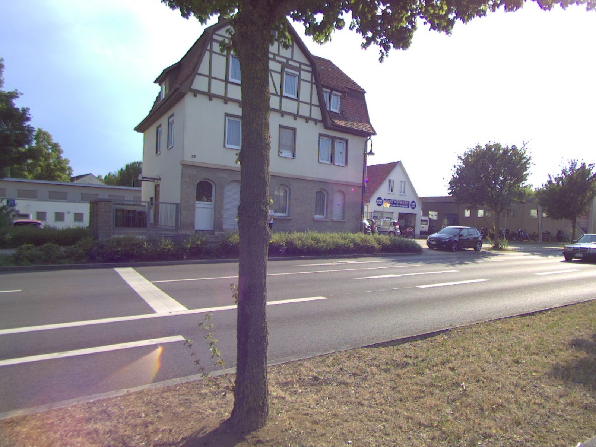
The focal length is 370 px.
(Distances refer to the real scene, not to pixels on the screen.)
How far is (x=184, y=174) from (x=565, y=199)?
30830mm

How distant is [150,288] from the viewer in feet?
26.3

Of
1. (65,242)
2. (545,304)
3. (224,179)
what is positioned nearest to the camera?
(545,304)

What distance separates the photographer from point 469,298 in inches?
293

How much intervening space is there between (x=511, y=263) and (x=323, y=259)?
25.3ft

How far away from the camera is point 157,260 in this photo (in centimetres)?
1263

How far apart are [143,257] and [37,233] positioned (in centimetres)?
472

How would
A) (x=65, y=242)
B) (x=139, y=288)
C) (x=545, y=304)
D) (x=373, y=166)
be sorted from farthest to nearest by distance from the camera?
(x=373, y=166), (x=65, y=242), (x=139, y=288), (x=545, y=304)

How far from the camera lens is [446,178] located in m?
26.4

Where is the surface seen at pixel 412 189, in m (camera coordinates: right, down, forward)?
(12.74, -3.61, 40.30)

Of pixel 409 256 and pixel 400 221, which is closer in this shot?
pixel 409 256

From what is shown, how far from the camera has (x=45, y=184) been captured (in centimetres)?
4358

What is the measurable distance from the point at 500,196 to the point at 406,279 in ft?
65.7

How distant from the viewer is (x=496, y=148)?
81.3ft

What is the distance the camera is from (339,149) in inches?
851

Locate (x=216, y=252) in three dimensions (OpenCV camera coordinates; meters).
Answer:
(-3.11, 1.05, 14.10)

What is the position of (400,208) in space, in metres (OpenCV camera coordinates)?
(11.09, -1.56, 39.43)

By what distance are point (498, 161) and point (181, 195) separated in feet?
65.9

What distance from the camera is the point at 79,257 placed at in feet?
38.7

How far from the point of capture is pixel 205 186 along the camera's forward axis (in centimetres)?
2112

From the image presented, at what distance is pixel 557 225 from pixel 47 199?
59.9 metres

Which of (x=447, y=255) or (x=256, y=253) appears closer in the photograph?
(x=256, y=253)

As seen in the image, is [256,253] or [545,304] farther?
[545,304]
